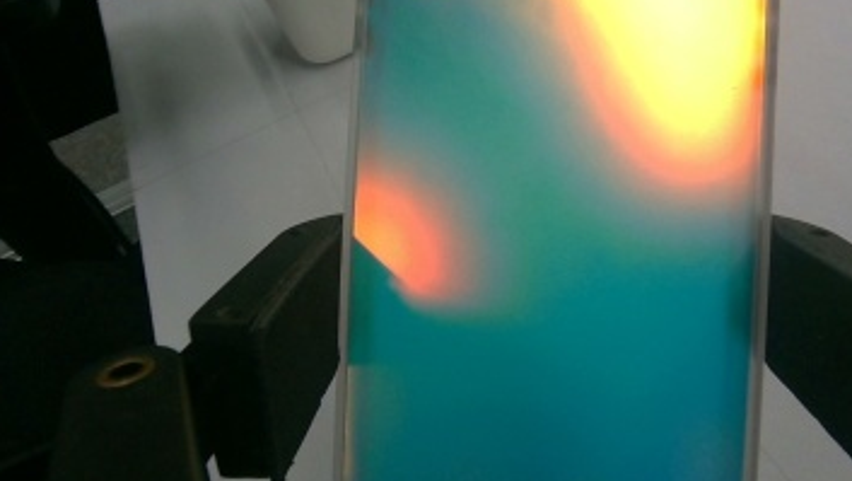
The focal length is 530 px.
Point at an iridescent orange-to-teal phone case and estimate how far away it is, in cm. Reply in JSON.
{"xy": [551, 383], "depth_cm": 7.8}
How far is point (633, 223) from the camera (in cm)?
7.8
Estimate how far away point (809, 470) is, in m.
0.18
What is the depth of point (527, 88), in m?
0.08
